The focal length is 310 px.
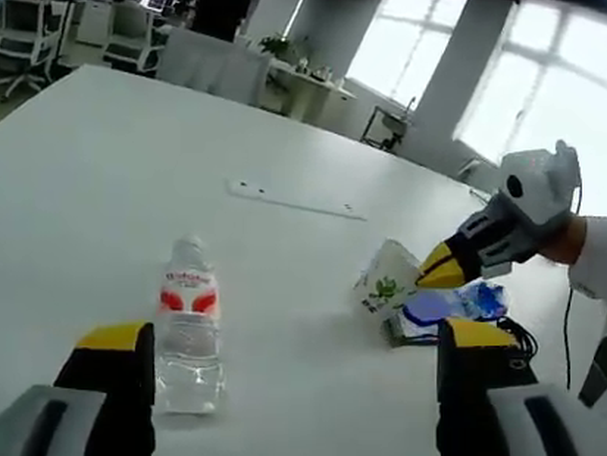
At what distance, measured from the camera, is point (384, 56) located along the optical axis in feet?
12.162

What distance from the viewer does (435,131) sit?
2.898 meters

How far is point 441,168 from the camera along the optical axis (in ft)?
9.225

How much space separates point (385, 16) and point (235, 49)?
12.800ft

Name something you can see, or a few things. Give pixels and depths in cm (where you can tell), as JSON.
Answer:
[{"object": "round white worktop", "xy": [38, 222], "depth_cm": 25.2}, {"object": "clear plastic water bottle", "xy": [190, 322]}]

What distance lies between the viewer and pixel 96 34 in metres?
3.360

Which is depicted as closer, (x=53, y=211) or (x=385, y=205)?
(x=53, y=211)

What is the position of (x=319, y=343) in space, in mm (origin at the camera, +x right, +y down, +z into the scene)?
(18, 126, 321)

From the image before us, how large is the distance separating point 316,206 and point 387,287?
30.0cm

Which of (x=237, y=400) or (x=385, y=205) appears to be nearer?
(x=237, y=400)

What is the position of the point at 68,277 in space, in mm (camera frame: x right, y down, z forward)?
(-223, 56, 232)

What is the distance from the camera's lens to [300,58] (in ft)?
10.414

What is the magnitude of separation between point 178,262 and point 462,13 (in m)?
3.775

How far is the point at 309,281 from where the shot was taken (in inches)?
15.73

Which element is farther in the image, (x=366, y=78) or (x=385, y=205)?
(x=366, y=78)

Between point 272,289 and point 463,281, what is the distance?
8.32 inches

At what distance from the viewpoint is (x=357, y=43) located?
417.8cm

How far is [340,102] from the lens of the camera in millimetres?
3387
